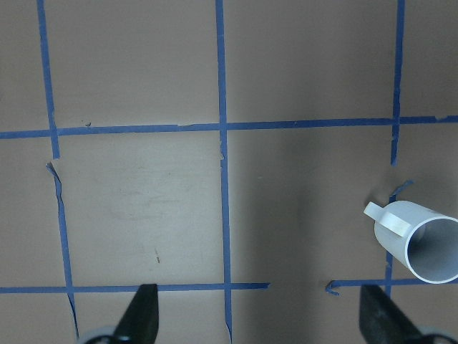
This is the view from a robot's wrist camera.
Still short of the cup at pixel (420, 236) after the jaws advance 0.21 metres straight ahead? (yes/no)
yes

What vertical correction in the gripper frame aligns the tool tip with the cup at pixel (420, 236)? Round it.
down by 7 centimetres

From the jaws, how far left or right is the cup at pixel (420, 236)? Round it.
right by 26 centimetres

